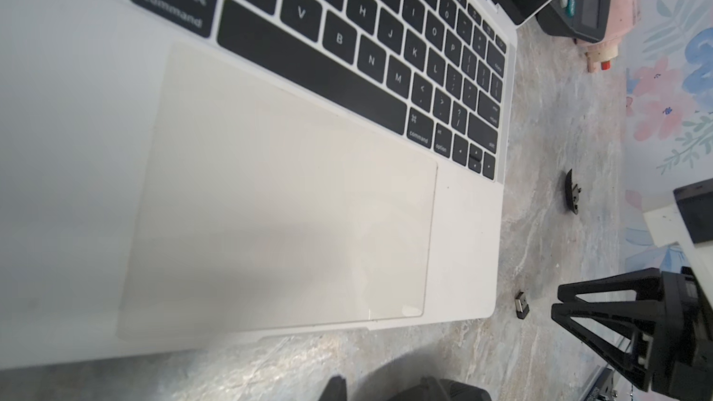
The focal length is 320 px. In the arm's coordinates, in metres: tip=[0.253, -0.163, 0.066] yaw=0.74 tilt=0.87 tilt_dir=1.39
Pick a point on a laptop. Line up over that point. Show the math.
Laptop: at (225, 100)
Spot straight below the gripper: (301, 338)
Offset right in the picture ≈ -0.031 m
Offset up in the picture ≈ 0.086 m
Picture right, in the arm's axes = (cos(yaw), sin(yaw)) = (cos(0.74), sin(0.74)) = (0.738, 0.674)
Picture up, in the arm's axes = (-sin(yaw), cos(yaw)) = (-0.674, 0.738)
Move = offset right * picture right + offset up * picture up = -0.031 * (0.738, 0.674) + 0.086 * (-0.674, 0.738) = (-0.081, 0.043) m
Target = tip + move = (0.253, -0.163) + (-0.081, 0.043) = (0.172, -0.120) m
Length of the move = sqrt((-0.081)^2 + 0.043^2) = 0.092 m
Lined up already (within 0.02 m)? 0.092 >= 0.02, so no
